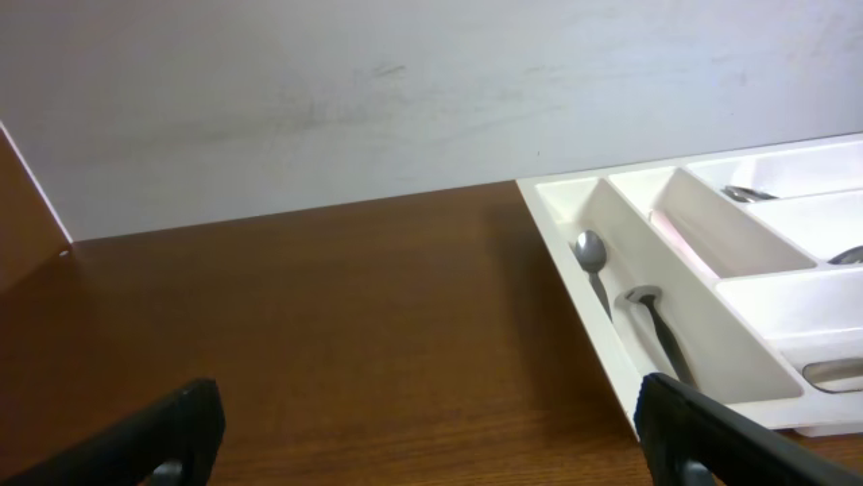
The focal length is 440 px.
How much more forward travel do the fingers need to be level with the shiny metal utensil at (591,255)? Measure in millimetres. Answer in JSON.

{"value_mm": 303}

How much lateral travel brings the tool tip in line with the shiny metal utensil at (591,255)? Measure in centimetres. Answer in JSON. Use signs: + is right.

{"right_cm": 15.3}

